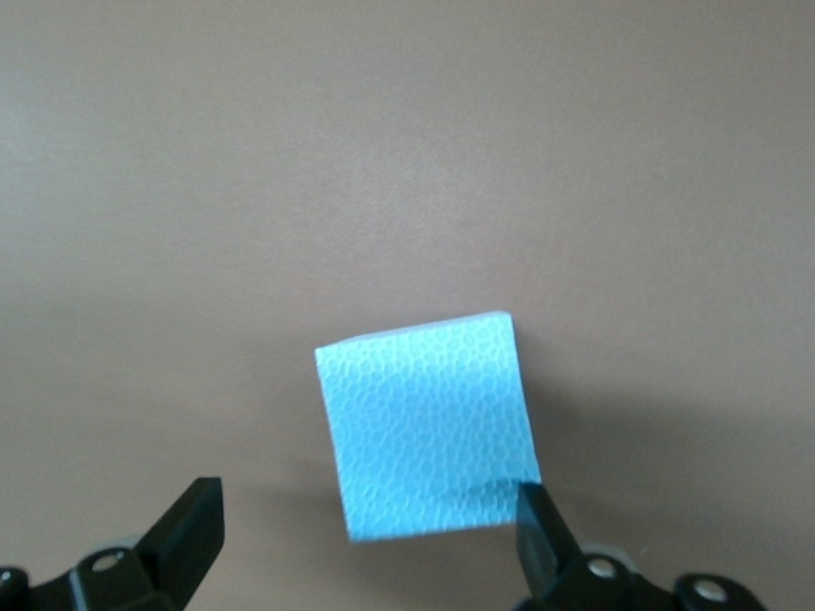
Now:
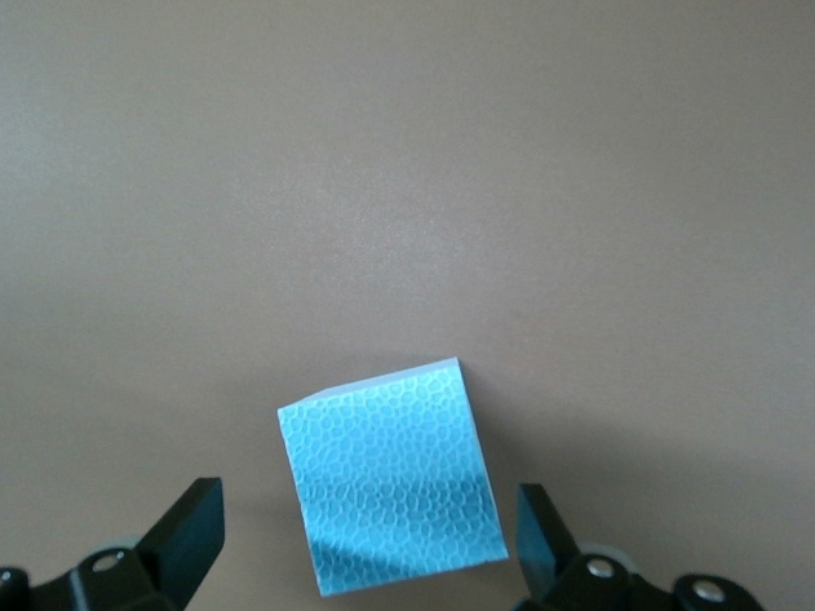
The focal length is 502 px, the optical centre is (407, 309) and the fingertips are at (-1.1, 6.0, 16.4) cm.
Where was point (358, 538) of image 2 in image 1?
[393, 485]
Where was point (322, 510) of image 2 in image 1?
[357, 456]
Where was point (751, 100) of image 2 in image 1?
out of view
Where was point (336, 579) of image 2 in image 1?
[367, 525]
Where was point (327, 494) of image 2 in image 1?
[363, 439]
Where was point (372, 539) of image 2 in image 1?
[407, 487]
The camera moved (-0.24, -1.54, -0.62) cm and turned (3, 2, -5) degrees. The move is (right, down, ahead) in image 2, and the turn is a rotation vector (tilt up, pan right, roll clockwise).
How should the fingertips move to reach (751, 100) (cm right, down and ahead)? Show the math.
Match in image 1: out of view, so can't triangulate
Estimated depth ~ 20.8 cm
Right of the camera ~ 14.4 cm
Down from the camera ~ -8.8 cm
From the fingertips = (right, down, depth) - fingertips = (14.4, -8.8, 20.8) - (-1.1, 6.0, 16.4) = (15.5, -14.8, 4.4) cm
If I closed now, would that point be between the fingertips? no
